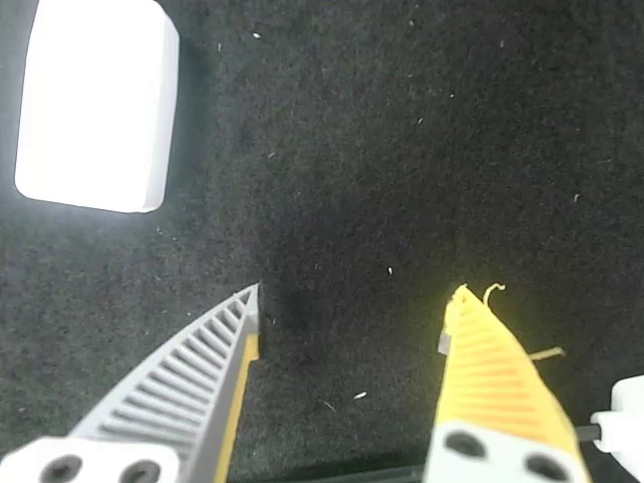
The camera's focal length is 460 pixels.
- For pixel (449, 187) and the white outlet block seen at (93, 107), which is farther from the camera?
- Pixel (449, 187)
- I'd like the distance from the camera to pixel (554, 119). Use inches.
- Approximately 5.3 in
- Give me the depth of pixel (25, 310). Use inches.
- Approximately 5.3 in
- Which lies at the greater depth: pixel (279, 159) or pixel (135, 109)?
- Pixel (279, 159)
